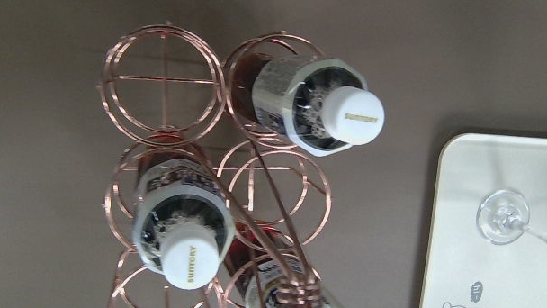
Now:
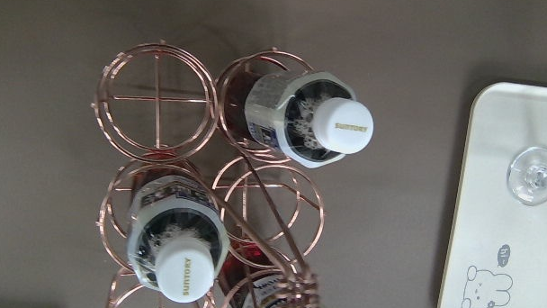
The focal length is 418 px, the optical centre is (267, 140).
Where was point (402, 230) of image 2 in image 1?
[378, 271]
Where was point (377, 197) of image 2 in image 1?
[353, 243]
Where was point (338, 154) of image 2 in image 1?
moved
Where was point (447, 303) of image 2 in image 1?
out of view
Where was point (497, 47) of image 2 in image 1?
[463, 99]
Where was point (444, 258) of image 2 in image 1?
[420, 296]
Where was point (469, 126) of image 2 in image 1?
[438, 174]
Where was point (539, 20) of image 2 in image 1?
[503, 72]
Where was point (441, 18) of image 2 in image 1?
[408, 75]
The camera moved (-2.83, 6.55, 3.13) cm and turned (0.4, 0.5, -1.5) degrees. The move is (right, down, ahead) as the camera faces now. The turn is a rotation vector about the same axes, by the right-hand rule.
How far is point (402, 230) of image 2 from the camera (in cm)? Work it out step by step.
In image 1: (378, 271)
Lens distortion: small
Corrected for the turn = (378, 271) rotated by (-0.4, -0.5, 1.5) degrees = (371, 277)
Disparity in y = 277 - 230 = 47 px
Pixels from centre = 277 - 140 = 137 px
Depth = (focal length × move down - pixels from centre × move ahead) / disparity = (418 × 6.55 - 137 × 3.13) / 47 = (2737.9 - 428.81) / 47 = 2309.09 / 47 = 49.1 cm
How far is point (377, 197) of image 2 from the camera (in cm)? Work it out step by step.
In image 1: (353, 243)
Lens distortion: small
Corrected for the turn = (353, 243) rotated by (-0.4, -0.5, 1.5) degrees = (347, 248)
Disparity in y = 248 - 197 = 51 px
Pixels from centre = 248 - 140 = 108 px
Depth = (focal length × move down - pixels from centre × move ahead) / disparity = (418 × 6.55 - 108 × 3.13) / 51 = (2737.9 - 338.04) / 51 = 2399.86 / 51 = 47.1 cm
